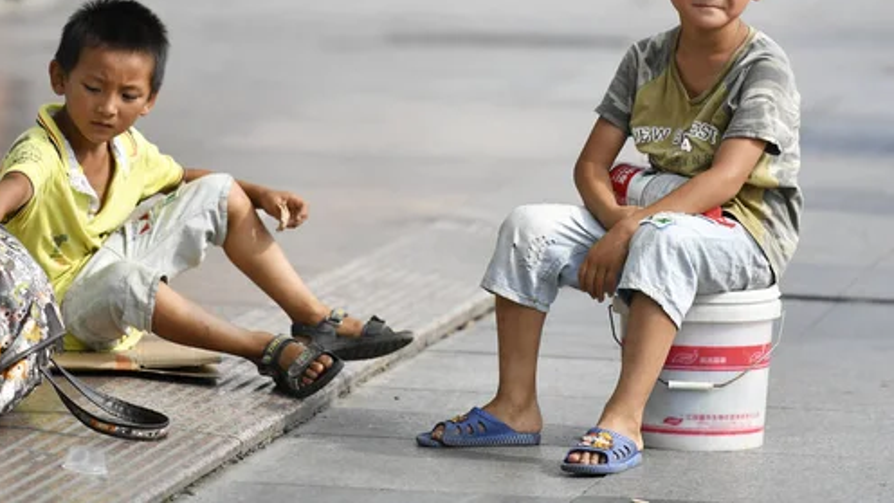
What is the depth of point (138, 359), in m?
10.641
